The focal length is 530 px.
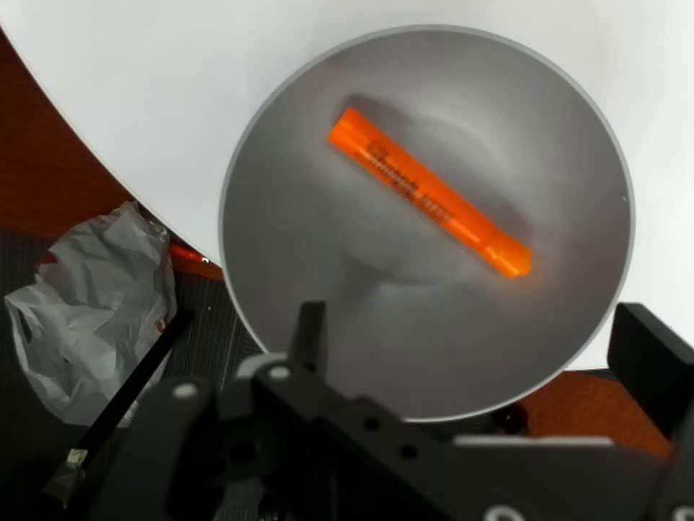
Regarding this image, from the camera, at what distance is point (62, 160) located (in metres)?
1.059

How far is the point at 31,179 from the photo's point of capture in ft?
3.541

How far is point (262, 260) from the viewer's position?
23.4 cm

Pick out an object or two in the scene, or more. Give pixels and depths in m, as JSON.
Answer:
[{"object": "bowl", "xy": [285, 239], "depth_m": 0.252}, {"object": "crumpled plastic bag", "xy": [99, 311], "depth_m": 0.890}, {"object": "marker", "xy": [431, 193], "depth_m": 0.259}]

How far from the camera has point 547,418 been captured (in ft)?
3.912

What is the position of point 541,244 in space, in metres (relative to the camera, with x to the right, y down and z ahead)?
(0.100, -0.008, 0.269)

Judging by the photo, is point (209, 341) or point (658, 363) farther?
point (209, 341)

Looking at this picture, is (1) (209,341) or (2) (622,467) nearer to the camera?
(2) (622,467)

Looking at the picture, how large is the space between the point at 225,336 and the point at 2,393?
574 mm

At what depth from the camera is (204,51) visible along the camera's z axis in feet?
0.841

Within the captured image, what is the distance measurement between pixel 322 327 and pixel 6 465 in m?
1.579

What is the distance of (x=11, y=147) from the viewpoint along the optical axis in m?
1.058

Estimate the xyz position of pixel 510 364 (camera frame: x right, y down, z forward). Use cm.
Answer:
(7.9, 5.0, 25.4)

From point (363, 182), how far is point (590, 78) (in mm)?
122

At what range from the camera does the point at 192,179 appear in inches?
11.02

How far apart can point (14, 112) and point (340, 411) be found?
3.832 ft

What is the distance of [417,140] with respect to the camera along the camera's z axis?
0.267 m
